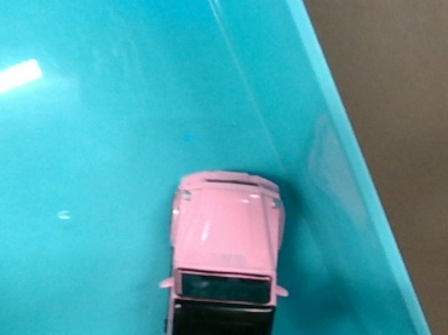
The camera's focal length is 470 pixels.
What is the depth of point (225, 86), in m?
0.226
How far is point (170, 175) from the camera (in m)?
0.235
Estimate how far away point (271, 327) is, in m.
0.201
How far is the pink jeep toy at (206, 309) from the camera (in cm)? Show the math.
Physical size ≈ 4.4 cm
Edge pixels: (168, 308), (272, 313)
Apparent size = sqrt((272 - 168)^2 + (313 - 308)^2) = 104 px
Distance from the camera = focal length * physical size / apparent size = 470 * 4.4 / 104 = 19.9 cm
